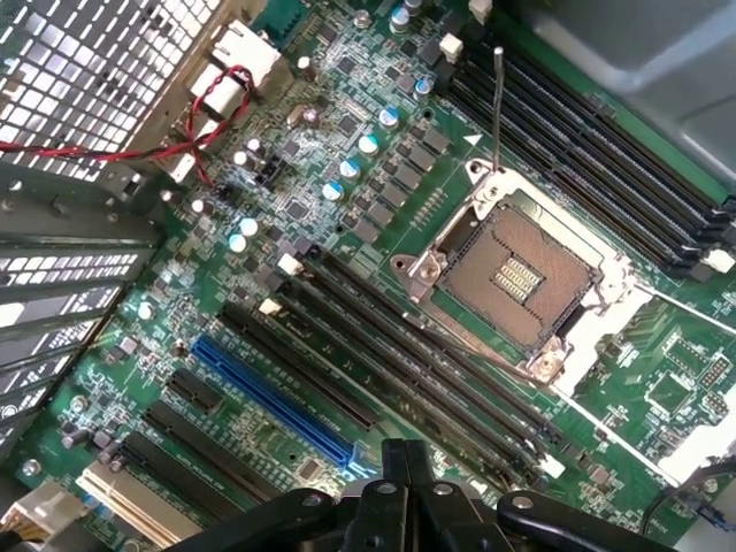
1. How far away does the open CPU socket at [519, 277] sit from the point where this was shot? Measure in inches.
8.3 inches
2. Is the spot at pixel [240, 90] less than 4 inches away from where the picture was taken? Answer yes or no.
No
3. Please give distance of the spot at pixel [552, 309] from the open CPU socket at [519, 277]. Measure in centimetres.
2.2 centimetres
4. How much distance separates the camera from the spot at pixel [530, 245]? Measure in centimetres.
21.0 centimetres
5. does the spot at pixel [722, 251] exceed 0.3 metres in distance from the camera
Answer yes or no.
No
